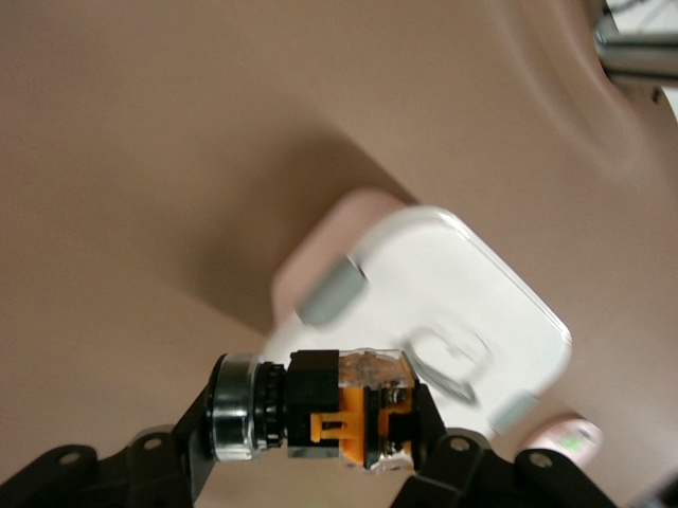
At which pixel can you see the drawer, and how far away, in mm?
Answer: Can't see any drawer
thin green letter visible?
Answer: No
which is nearer, pixel (482, 85) or the black-and-orange rectangular switch
Answer: black-and-orange rectangular switch
Can you estimate how far pixel (77, 373) is from pixel (458, 422), in mm? Just the number.
Answer: 455
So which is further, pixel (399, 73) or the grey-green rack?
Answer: Grey-green rack not found
